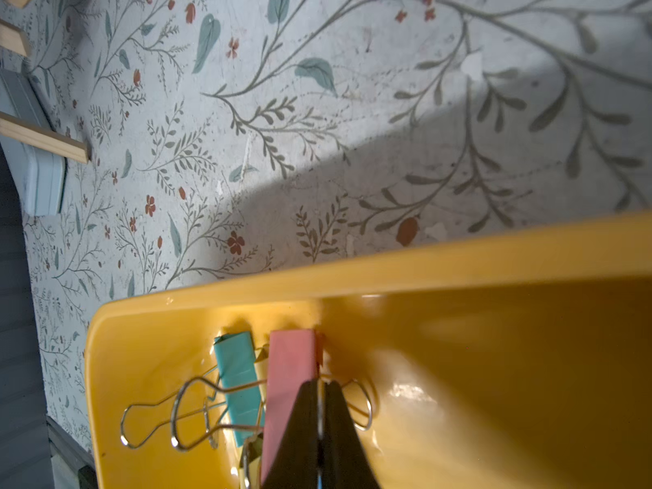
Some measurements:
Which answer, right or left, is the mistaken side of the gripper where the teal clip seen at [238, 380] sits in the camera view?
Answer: Right
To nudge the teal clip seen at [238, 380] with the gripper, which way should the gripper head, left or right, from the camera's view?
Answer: Left
